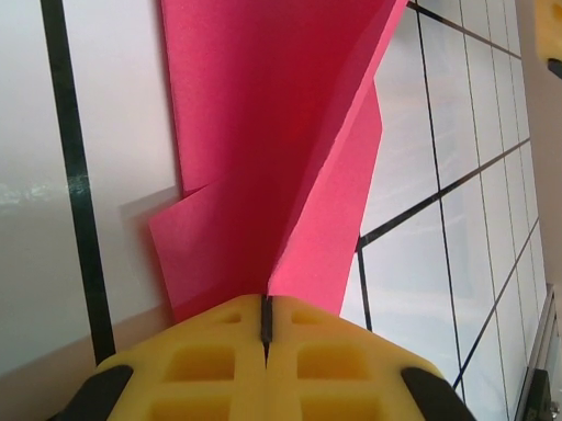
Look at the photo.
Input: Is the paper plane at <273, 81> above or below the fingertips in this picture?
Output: above
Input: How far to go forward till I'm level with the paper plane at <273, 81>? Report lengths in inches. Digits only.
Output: 1.5
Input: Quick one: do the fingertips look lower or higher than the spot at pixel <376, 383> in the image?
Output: higher
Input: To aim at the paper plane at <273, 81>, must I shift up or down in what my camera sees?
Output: up
